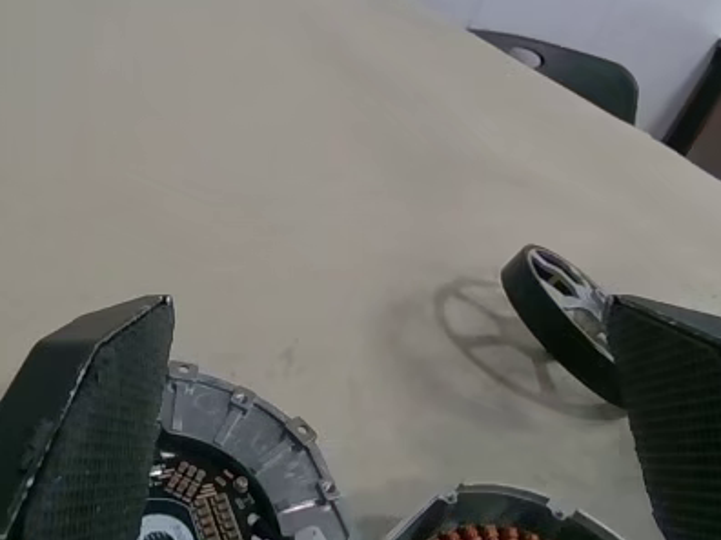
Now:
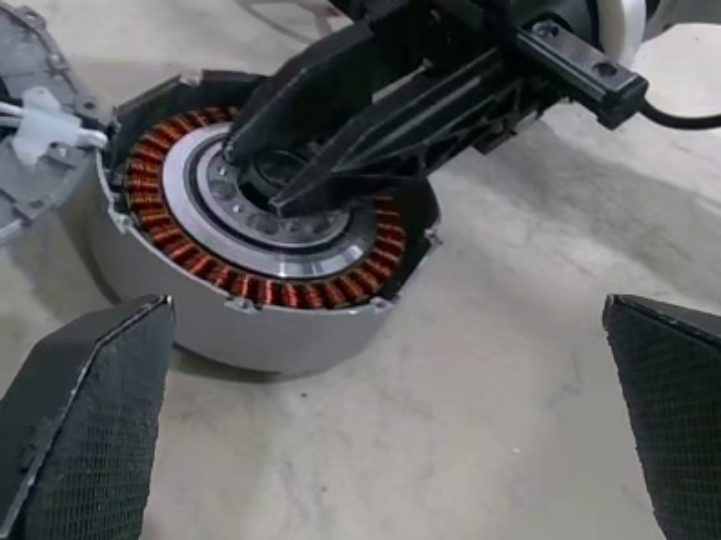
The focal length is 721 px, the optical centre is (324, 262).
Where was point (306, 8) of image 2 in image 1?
[524, 352]
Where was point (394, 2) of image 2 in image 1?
hidden
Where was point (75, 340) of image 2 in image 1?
on the gripper
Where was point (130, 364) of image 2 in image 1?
on the gripper
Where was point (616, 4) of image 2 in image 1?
out of view
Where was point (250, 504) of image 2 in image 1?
out of view
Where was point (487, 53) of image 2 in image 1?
out of view
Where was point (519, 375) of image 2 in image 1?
out of view
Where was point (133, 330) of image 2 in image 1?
on the gripper
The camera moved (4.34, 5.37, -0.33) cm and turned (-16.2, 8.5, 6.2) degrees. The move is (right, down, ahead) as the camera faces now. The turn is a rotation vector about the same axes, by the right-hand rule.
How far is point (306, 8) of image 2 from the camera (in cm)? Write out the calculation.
Match in image 1: (524, 352)
Lens distortion: small
Corrected for the turn = (524, 352) rotated by (16.2, -8.5, -6.2) degrees = (411, 131)
Shift in y = 131 - 8 = 123 px
Pixels from centre = 131 - 262 = -131 px
Depth = (focal length * move down - pixels from centre * move ahead) / shift = (721 * 5.37 - (-131) * (-0.33)) / 123 = (3871.77 - 43.23) / 123 = 3828.54 / 123 = 31.1 cm
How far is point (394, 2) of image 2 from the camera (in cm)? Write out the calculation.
Match in image 1: hidden, so can't triangulate
Depth: about 21.2 cm
